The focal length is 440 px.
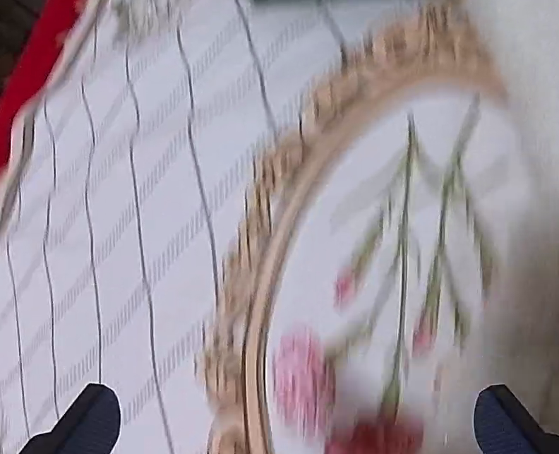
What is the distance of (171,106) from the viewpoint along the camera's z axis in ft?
1.02

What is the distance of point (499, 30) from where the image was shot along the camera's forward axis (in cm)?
19.5

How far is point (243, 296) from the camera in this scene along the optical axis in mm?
226

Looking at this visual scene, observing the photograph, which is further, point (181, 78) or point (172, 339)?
point (181, 78)

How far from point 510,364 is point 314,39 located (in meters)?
0.23

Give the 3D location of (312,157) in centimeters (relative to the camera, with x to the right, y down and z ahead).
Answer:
(1.8, -3.9, 23.6)

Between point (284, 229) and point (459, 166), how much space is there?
0.10 meters

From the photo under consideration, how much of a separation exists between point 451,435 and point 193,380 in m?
0.14

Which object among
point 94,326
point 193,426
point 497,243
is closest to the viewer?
point 497,243

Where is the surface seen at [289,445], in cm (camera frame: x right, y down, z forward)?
(0.4, 10.2, 18.2)

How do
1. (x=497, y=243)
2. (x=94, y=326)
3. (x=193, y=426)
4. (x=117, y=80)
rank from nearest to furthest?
(x=497, y=243)
(x=193, y=426)
(x=94, y=326)
(x=117, y=80)

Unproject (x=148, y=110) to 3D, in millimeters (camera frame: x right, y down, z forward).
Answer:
(-105, -94, 326)

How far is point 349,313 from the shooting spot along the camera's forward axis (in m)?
0.19

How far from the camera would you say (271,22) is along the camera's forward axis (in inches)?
11.57

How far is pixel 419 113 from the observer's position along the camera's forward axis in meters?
0.21

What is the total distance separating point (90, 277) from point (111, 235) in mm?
35

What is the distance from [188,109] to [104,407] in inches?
9.74

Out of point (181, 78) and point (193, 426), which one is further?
point (181, 78)

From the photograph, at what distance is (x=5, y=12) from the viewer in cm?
131.3

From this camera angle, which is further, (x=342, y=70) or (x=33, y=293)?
(x=33, y=293)

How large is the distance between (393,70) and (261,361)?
0.571 feet

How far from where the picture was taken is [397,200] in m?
0.20

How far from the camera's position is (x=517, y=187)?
169 mm
